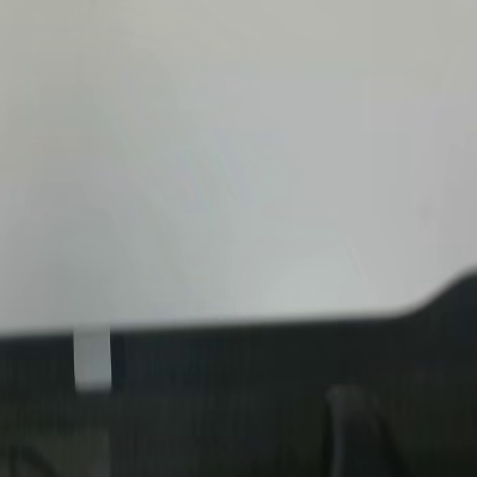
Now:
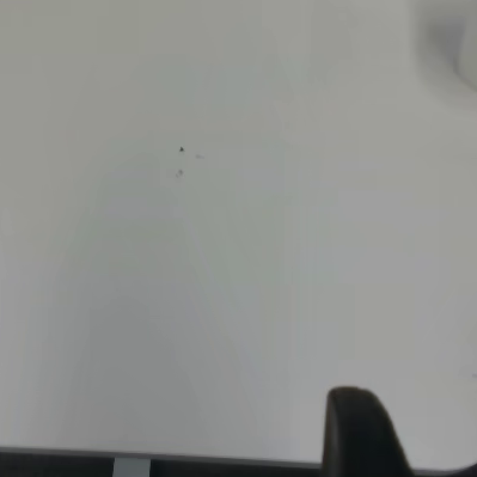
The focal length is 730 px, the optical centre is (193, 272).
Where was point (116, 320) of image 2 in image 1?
[40, 190]
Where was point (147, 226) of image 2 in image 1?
[61, 76]
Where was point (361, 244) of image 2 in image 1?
[300, 77]
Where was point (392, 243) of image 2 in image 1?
[333, 72]
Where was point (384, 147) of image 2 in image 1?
out of view
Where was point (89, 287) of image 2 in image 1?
[4, 154]
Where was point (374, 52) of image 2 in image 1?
out of view
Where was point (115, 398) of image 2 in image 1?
[50, 275]
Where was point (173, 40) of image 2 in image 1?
out of view
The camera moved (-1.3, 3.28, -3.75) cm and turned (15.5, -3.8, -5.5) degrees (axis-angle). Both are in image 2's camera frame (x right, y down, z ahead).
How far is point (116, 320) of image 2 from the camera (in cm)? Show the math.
Match in image 1: (40, 190)
Lens distortion: small
Corrected for the turn = (40, 190) rotated by (-15.5, 3.8, 5.5) degrees = (89, 376)
Disparity in y = 376 - 320 = 56 px
Pixels from centre = 376 - 272 = 104 px
Depth = (focal length * move down - pixels from centre * move ahead) / disparity = (730 * 3.28 - 104 * (-3.75)) / 56 = (2394.4 - (-390)) / 56 = 2784.4 / 56 = 49.7 cm
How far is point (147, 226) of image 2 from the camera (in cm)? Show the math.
Match in image 1: (61, 76)
Lens distortion: small
Corrected for the turn = (61, 76) rotated by (-15.5, 3.8, 5.5) degrees = (124, 270)
Disparity in y = 270 - 226 = 44 px
Pixels from centre = 270 - 272 = -2 px
Depth = (focal length * move down - pixels from centre * move ahead) / disparity = (730 * 3.28 - (-2) * (-3.75)) / 44 = (2394.4 - 7.5) / 44 = 2386.9 / 44 = 54.2 cm
